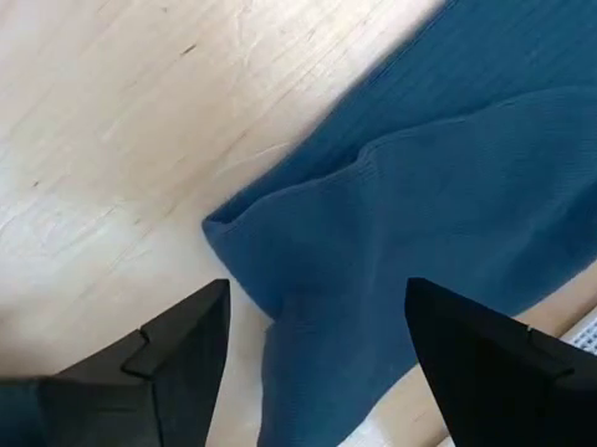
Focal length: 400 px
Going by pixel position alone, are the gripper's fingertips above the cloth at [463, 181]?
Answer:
No.
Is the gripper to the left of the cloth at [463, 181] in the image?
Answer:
yes
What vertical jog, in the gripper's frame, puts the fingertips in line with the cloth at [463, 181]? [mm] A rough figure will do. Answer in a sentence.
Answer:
For the arm to point straight at the cloth at [463, 181], its up/down shift in the tool frame is 21 mm up.
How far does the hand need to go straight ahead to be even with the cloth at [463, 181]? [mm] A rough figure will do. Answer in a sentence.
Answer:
Ignoring sideways offset, the cloth at [463, 181] is ahead of the fingertips along the gripper's pointing direction by 40 mm.
